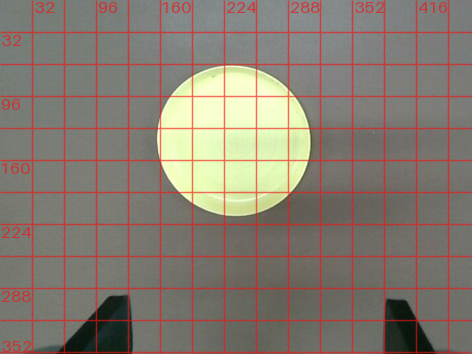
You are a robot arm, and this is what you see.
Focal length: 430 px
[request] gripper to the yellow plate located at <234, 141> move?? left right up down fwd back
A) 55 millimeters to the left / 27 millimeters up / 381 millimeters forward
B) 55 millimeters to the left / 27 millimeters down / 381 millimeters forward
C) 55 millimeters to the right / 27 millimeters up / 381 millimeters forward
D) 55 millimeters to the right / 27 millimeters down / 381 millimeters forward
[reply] A
